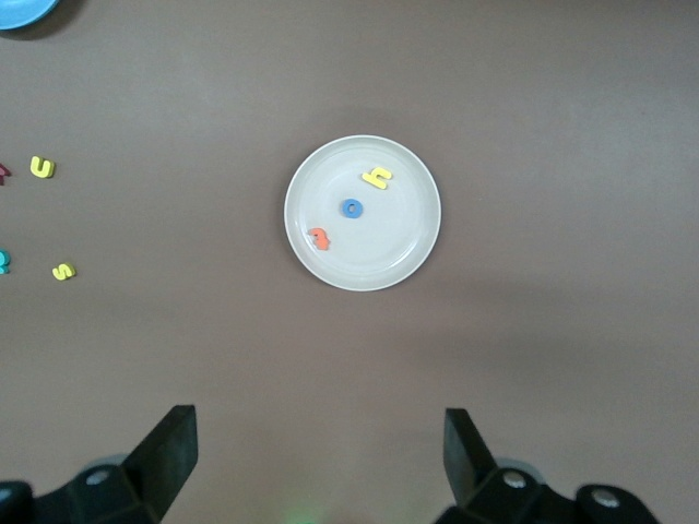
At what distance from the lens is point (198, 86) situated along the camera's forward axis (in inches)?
20.81

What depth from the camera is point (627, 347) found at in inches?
23.36

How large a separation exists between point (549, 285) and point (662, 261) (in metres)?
0.155

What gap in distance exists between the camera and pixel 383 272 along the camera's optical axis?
566 millimetres

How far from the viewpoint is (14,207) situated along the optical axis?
1.841ft

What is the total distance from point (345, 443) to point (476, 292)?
297mm

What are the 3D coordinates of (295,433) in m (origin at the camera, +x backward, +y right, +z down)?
(-0.628, -0.085, 0.254)

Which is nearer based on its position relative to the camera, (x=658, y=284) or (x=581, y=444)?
(x=658, y=284)

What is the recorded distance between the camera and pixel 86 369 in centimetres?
61.1

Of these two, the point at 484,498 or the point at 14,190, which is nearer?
the point at 484,498

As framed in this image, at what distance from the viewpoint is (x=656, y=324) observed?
23.09 inches

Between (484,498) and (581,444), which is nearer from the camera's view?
(484,498)

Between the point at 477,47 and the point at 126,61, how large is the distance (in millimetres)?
437

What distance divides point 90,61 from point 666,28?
0.711 m

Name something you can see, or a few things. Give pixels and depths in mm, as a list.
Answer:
- beige plate (410, 234): 556 mm

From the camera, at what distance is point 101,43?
519 mm

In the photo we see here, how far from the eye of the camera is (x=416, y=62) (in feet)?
1.709

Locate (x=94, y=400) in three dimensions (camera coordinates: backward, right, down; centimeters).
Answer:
(-62.0, -38.2, 20.2)
